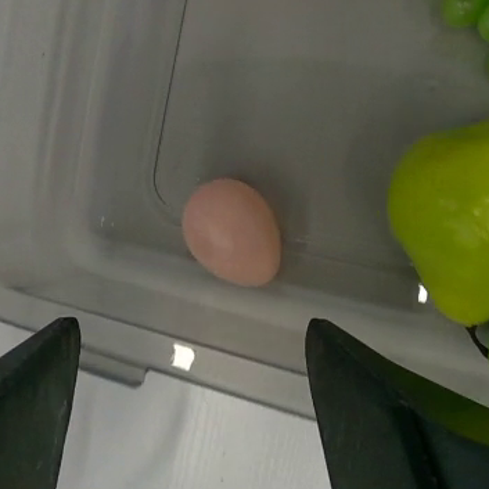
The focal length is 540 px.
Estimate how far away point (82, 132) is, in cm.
33.6
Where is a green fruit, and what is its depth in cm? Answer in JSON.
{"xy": [488, 198], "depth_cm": 20.8}
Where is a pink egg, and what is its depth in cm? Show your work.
Position in the image: (229, 223)
Endpoints: (232, 180), (232, 281)
Size in pixels = 281 - 180 = 101 px
Physical size ~ 5.1 cm
Distance from the camera = focal length * physical size / size in pixels = 540 * 5.1 / 101 = 27.3 cm
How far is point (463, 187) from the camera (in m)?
0.212
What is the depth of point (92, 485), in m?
0.346
